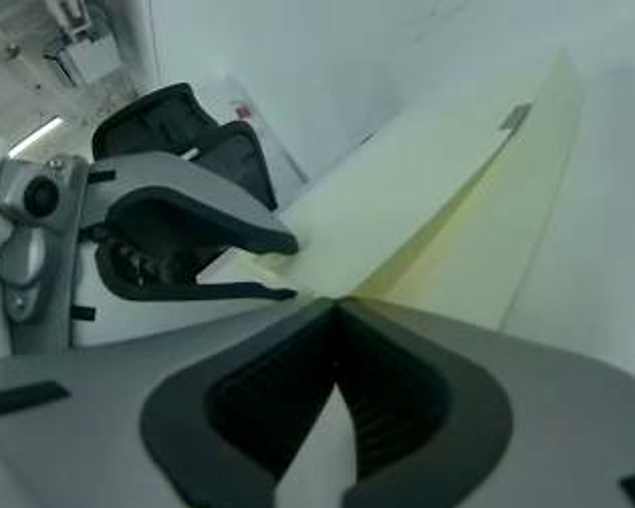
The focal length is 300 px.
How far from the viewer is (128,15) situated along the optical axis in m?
1.935

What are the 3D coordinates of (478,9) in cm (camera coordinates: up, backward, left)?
(38.8, -35.0, -26.9)

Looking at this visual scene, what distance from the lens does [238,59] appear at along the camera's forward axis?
3.612 ft

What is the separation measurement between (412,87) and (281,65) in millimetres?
548

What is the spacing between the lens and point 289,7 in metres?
0.661

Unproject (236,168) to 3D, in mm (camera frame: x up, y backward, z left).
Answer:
(232, -828, 231)

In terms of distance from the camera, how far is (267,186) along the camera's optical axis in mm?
929

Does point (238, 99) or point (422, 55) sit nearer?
point (422, 55)

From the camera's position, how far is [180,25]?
4.285 ft

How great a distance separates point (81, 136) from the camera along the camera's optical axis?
395.9 centimetres

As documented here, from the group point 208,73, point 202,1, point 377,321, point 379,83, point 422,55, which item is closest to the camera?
point 377,321

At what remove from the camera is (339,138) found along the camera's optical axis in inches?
38.67

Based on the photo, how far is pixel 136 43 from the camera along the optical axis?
2.332 metres

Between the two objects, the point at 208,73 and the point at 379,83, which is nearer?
the point at 379,83

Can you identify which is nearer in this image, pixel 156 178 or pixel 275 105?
pixel 156 178

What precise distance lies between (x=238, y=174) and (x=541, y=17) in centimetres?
79.7

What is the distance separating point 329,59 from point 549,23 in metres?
0.574

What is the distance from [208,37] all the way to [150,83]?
8.683ft

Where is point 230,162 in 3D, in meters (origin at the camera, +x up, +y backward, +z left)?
(0.243, -0.806, 0.244)

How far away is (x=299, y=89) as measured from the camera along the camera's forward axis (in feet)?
3.100

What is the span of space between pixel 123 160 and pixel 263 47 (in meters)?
1.023

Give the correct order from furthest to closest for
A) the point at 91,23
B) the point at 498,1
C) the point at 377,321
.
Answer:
the point at 91,23
the point at 498,1
the point at 377,321

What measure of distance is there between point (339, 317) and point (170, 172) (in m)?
0.108
